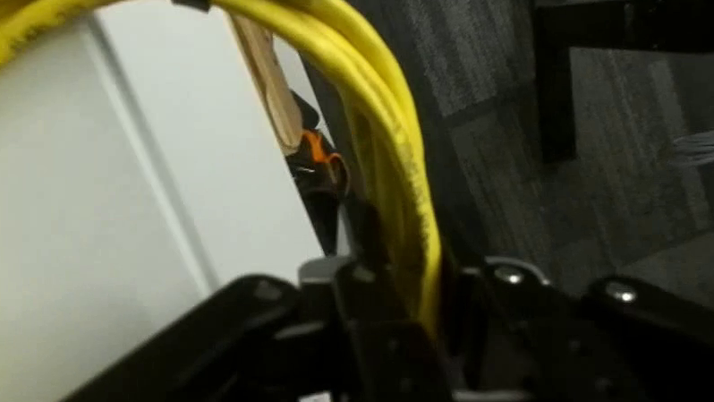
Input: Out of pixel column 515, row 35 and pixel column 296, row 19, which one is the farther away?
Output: pixel column 515, row 35
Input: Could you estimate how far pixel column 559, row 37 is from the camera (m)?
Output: 1.41
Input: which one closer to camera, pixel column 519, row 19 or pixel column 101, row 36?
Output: pixel column 101, row 36
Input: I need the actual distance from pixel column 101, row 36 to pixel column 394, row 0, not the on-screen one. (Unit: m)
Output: 1.46
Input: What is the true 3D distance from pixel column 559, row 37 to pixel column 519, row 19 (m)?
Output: 0.18
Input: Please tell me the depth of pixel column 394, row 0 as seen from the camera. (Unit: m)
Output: 1.53
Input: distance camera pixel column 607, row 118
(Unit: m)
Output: 1.64
